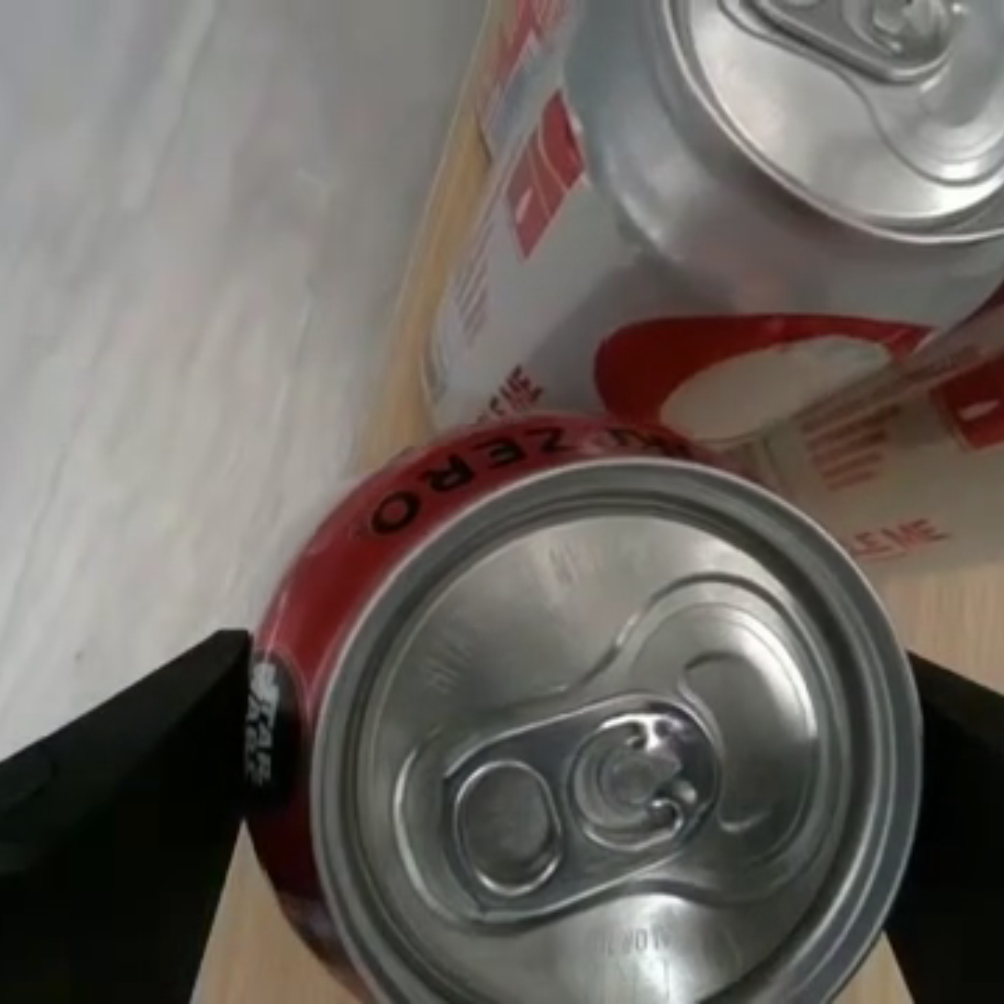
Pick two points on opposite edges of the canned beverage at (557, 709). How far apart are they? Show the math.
True size ≈ 6.1 cm
Opposite edges: (249, 709), (916, 709)
Size in pixels = 916 - 249 = 667 px
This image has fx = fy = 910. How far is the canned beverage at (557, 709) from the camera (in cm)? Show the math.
Distance = focal length × true size / size in pixels = 910 × 6.1 / 667 = 8.3 cm
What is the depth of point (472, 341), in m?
0.161
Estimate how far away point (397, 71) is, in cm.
27.6
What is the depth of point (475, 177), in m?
0.222
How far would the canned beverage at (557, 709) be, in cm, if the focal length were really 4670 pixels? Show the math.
Distance = focal length × true size / size in pixels = 4670 × 6.1 / 667 = 42.7 cm
